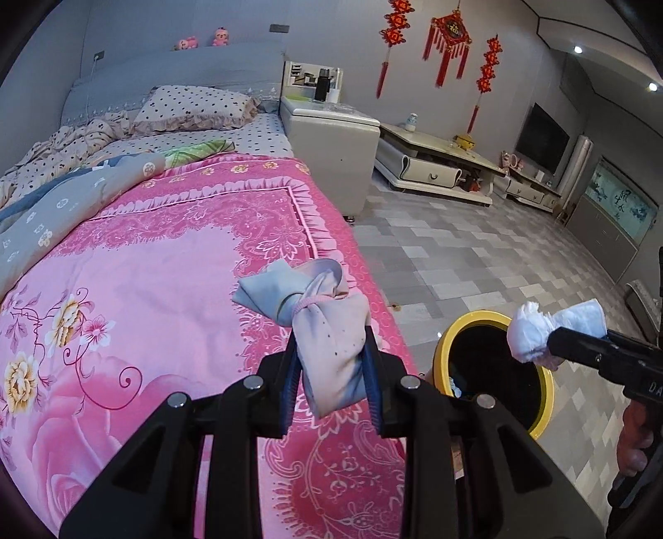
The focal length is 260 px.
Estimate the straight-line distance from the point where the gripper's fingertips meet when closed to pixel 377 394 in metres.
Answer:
0.06

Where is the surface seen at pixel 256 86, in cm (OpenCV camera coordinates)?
(-53.9, -128.5, 140.0)

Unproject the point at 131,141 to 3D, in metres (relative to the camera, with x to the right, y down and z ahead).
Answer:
(-1.107, -0.704, 0.935)

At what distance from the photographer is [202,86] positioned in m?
1.26

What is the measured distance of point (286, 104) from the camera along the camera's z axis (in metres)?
1.24

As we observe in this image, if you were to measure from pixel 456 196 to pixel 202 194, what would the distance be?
2.21 m

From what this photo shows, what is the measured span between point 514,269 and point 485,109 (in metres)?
2.09

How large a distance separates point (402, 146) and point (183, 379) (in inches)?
82.37

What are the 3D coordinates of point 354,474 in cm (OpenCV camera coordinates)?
(1.8, 17.3, 16.3)

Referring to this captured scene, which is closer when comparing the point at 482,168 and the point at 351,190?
the point at 351,190

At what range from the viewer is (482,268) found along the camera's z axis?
4.586 ft

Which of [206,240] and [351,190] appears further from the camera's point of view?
[351,190]

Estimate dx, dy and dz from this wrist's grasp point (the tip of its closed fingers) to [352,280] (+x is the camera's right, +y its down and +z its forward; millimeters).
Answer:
(29, -19, 237)

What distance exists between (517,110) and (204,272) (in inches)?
152.43

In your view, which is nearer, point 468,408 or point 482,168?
point 468,408

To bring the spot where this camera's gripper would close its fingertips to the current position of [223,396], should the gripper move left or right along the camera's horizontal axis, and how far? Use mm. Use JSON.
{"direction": "left", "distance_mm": 35}

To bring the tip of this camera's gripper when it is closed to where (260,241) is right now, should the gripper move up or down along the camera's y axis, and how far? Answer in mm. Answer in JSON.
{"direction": "up", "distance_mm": 79}

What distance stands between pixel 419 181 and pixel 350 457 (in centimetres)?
211.0

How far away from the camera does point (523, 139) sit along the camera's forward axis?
2538 millimetres

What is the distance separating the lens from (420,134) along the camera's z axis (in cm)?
211.5

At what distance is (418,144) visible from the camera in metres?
1.70

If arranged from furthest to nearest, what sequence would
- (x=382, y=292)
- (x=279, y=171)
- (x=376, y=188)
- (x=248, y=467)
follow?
(x=376, y=188) → (x=382, y=292) → (x=279, y=171) → (x=248, y=467)

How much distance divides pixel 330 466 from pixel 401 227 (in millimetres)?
1507

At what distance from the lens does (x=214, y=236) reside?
390 mm

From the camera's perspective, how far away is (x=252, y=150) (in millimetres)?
874

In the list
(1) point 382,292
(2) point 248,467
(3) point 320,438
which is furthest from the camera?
(1) point 382,292

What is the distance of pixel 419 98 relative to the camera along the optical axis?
202.2 centimetres
